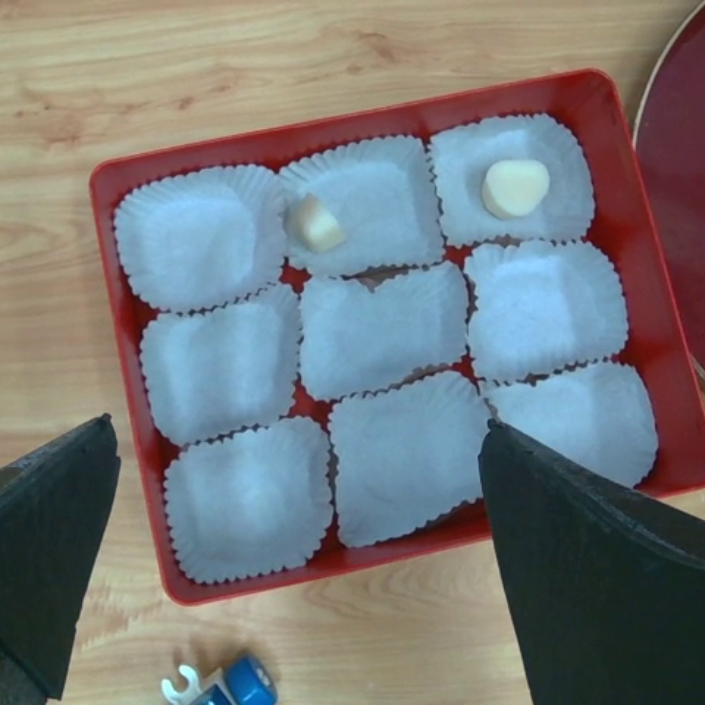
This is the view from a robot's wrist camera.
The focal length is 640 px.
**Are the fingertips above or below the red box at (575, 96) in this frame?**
below

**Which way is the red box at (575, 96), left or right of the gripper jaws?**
right

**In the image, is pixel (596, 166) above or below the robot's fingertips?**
above

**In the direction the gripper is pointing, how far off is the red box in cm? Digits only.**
21.9

